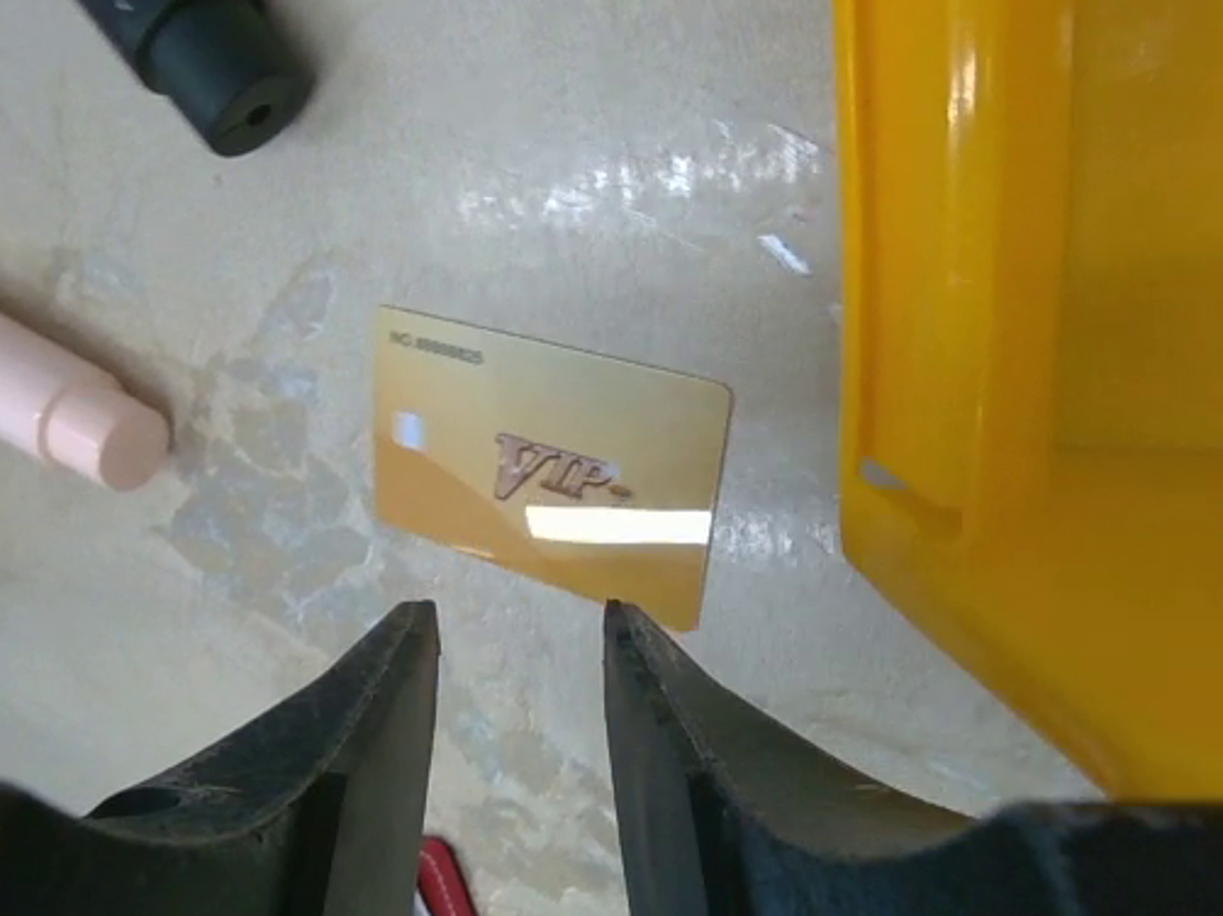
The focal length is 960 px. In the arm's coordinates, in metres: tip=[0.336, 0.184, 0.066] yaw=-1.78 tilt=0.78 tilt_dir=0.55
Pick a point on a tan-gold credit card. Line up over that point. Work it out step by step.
Tan-gold credit card: pixel (561, 464)
Spot straight below the gripper: (669, 525)
Gap right in the picture ≈ -0.025 m
Gap up in the picture ≈ 0.009 m
Picture right, in the arm's axes = (cos(yaw), sin(yaw)) = (cos(-1.78), sin(-1.78)) = (-0.208, -0.978)
Picture up, in the arm's axes = (-sin(yaw), cos(yaw)) = (0.978, -0.208)
Move = gap right · picture right + gap up · picture up = -0.025 · (-0.208, -0.978) + 0.009 · (0.978, -0.208) = (0.014, 0.023) m
Goal = tip + move = (0.336, 0.184) + (0.014, 0.023) = (0.350, 0.207) m
Length of the move = √(0.014² + 0.023²) = 0.027 m
Lined up already (within 0.02 m)? 0.027 ≥ 0.02, so no
